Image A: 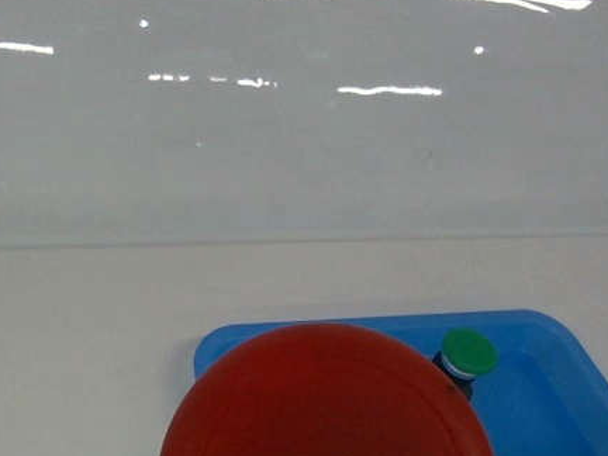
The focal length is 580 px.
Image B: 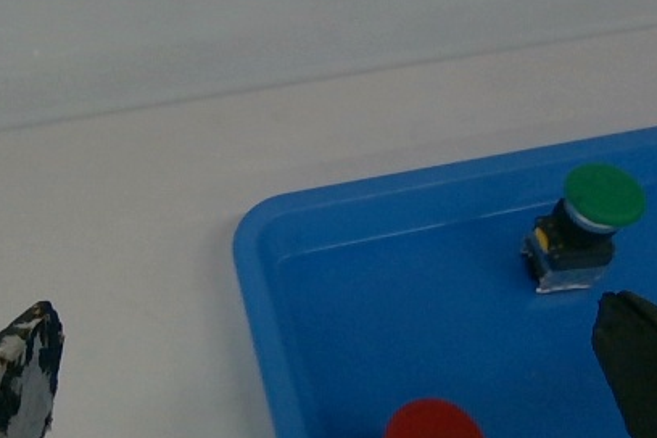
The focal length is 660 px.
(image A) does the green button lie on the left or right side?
right
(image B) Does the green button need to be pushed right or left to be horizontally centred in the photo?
left
